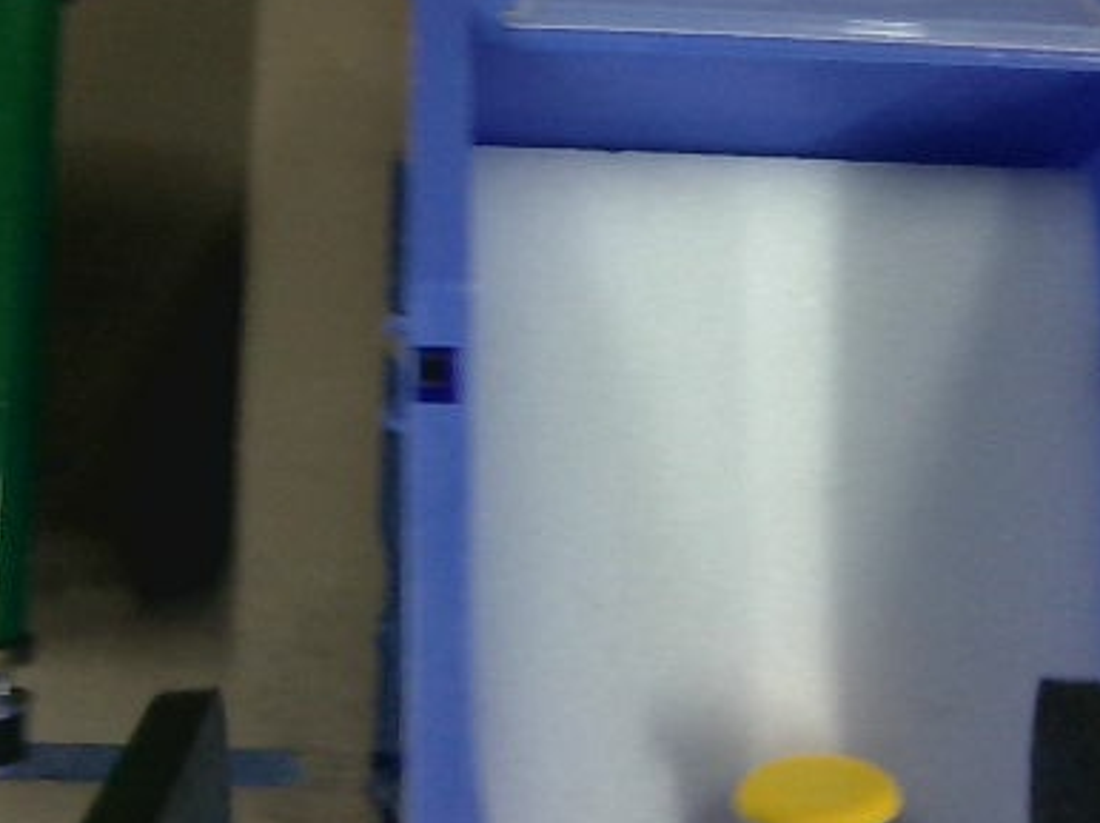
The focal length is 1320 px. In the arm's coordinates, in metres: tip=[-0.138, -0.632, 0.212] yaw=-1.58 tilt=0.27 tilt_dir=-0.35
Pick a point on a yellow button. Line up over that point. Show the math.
Yellow button: pixel (819, 807)
Where the gripper would land: (517, 574)
Error right in the image ≈ 0.067 m
Error up in the image ≈ -0.052 m
Image right, in the arm's axes = (cos(yaw), sin(yaw)) = (cos(-1.58), sin(-1.58)) = (-0.009, -1.000)
Image up, in the arm's axes = (-sin(yaw), cos(yaw)) = (1.000, -0.009)
Move = error right · image right + error up · image up = 0.067 · (-0.009, -1.000) + (-0.052) · (1.000, -0.009) = (-0.053, -0.067) m
New position = tip + move = (-0.138, -0.632) + (-0.053, -0.067) = (-0.191, -0.699) m
Length of the move = √((-0.053)² + (-0.067)²) = 0.085 m
Lined up before the move (within 0.02 m)? 0.085 ≥ 0.02, so no
